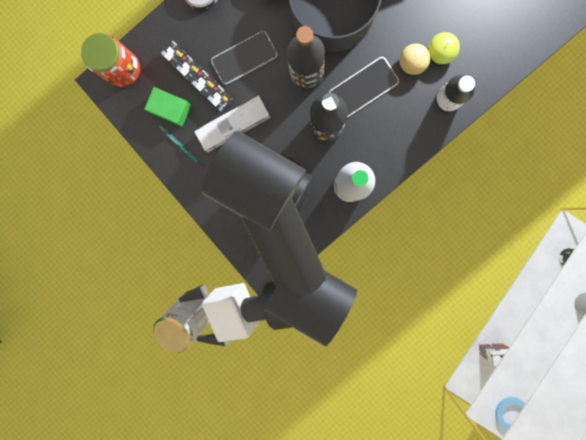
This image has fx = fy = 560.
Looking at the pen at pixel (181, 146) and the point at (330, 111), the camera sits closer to the point at (330, 111).
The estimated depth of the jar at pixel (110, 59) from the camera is 3.9 feet.
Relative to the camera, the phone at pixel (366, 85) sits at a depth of 4.3 feet.
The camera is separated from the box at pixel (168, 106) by 4.2 feet.
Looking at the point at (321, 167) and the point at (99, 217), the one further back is the point at (99, 217).
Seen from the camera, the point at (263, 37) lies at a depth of 4.3 feet.
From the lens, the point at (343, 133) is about 4.3 feet away.
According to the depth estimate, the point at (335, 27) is 4.3 feet from the camera.
